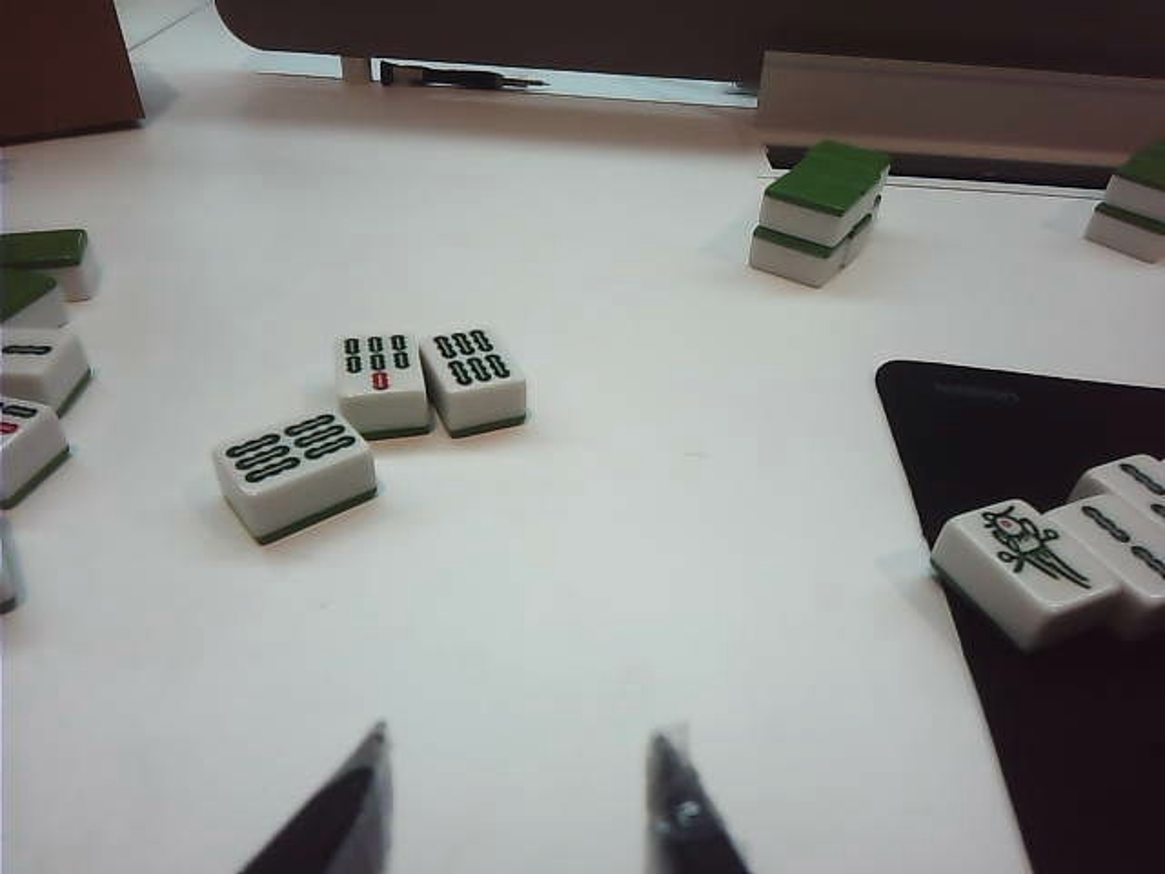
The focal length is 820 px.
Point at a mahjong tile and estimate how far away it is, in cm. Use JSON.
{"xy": [288, 474], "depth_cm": 28.1}
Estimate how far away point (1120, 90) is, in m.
0.637
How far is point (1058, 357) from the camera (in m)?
0.413
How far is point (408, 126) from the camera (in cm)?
64.0
